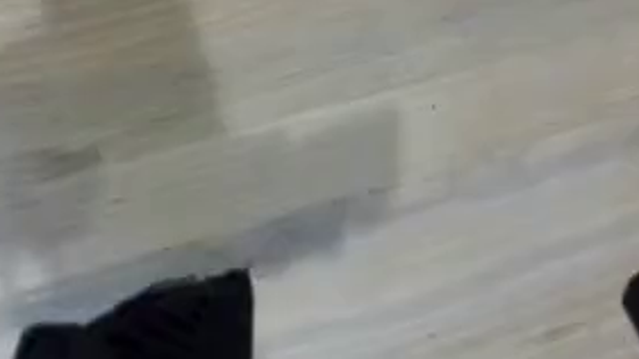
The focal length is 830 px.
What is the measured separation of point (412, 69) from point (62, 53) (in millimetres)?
166

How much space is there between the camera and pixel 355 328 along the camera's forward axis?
42.8 cm

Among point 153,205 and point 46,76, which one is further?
point 153,205

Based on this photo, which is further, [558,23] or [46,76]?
[558,23]

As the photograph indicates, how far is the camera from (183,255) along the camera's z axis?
1.269 feet

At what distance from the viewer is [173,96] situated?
1.215ft

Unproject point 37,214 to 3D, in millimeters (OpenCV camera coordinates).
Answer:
(-125, 16, 359)

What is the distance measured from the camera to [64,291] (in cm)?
37.0

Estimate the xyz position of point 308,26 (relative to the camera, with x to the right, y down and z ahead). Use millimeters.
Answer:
(-6, -70, 387)

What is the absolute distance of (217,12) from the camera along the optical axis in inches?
14.57

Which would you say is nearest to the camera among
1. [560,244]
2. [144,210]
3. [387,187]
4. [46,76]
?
[46,76]

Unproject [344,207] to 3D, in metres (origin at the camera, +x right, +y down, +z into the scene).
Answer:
(0.012, 0.014, 0.412)

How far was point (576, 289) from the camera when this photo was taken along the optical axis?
474 mm

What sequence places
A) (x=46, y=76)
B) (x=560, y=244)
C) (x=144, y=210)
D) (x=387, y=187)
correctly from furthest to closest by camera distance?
(x=560, y=244)
(x=387, y=187)
(x=144, y=210)
(x=46, y=76)

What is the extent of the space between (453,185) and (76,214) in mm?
190

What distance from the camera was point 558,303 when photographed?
1.545ft

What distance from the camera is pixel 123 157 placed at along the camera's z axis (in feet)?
1.206

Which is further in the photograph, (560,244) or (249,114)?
(560,244)

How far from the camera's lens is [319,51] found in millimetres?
391

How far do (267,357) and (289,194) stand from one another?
0.085m

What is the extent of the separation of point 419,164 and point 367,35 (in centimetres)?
7.1

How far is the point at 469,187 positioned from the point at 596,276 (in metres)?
0.102

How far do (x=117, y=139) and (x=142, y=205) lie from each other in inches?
1.28
